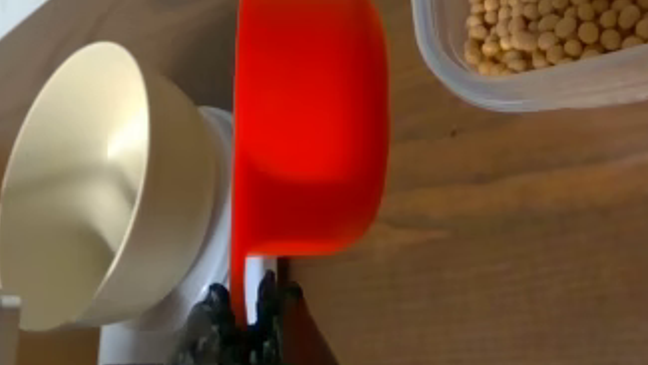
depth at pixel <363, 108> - 4 in
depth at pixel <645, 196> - 10 in
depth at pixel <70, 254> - 16 in
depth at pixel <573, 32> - 9 in
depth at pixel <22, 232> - 16 in
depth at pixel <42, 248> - 16 in
